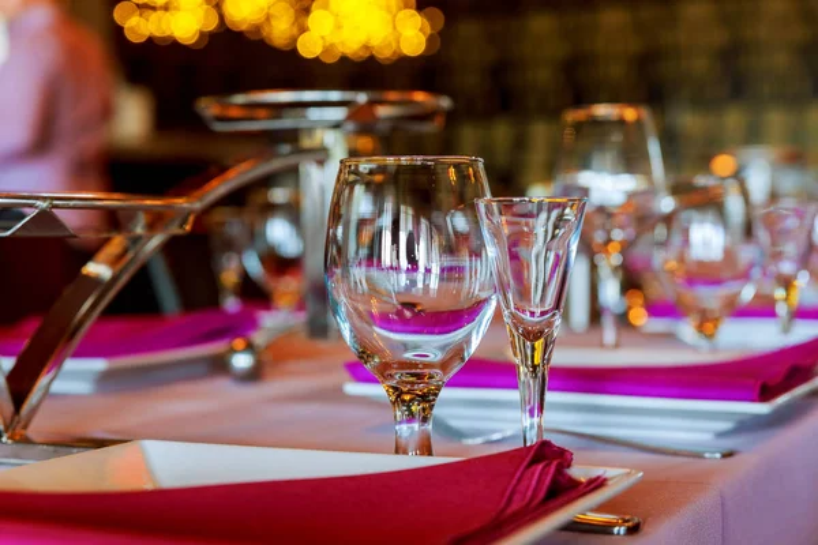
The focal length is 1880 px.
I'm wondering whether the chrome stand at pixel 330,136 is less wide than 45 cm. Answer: yes
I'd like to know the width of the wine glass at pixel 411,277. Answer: about 7.6 cm
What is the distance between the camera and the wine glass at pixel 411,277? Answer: about 86.9 cm
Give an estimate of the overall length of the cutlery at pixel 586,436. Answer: about 16.3 cm
